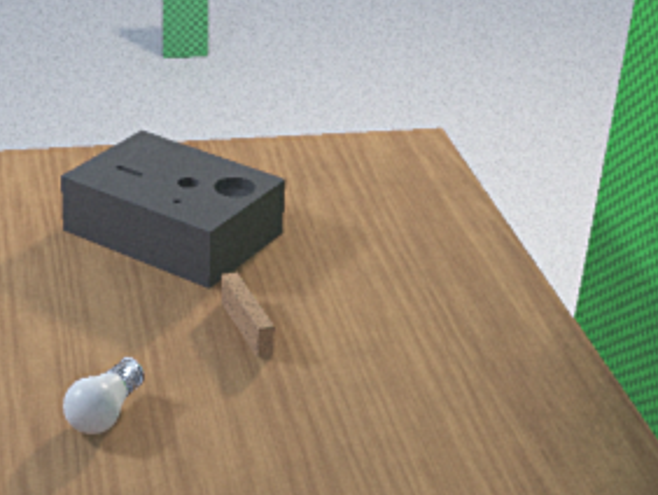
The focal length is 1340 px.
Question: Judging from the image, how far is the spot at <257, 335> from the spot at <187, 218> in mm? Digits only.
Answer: 147

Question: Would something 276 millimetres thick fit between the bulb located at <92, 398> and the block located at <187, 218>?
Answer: No.

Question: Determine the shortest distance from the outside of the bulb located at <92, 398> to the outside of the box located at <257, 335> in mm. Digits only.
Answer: 108

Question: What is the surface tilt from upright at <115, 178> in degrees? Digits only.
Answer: 89

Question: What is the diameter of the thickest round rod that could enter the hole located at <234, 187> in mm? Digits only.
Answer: 40

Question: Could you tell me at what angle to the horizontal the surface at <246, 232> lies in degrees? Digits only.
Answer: 90

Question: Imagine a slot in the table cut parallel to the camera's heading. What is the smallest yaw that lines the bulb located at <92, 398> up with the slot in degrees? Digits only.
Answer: 26

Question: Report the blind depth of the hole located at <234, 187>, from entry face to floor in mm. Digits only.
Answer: 12

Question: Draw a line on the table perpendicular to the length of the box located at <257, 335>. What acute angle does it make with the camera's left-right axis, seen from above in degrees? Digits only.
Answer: 26

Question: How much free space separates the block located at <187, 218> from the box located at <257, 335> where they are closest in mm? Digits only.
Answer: 25

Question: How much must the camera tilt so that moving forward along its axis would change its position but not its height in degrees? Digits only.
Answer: 31

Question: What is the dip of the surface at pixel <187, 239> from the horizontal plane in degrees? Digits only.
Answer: 89

